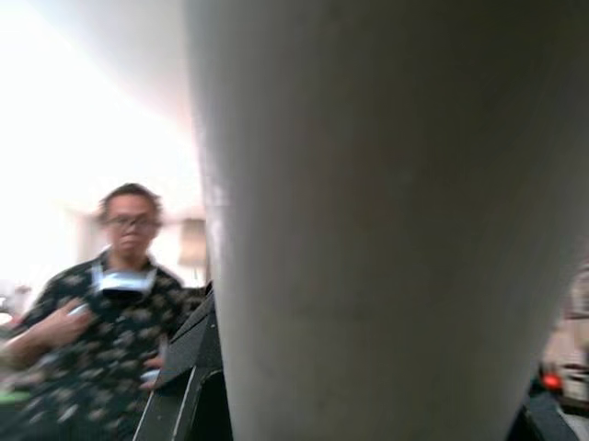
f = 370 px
pixel (x=513, y=366) observed depth: 58 mm
far object pixel (x=333, y=335) vs pixel (x=76, y=374): pixel (x=76, y=374)
pixel (x=214, y=383) → pixel (x=333, y=335) length: 28 mm
deeper of pixel (x=214, y=383) and pixel (x=291, y=147): pixel (x=214, y=383)
pixel (x=513, y=366) ↔ pixel (x=291, y=147) distance: 48 mm
depth at pixel (x=405, y=280): 49 mm
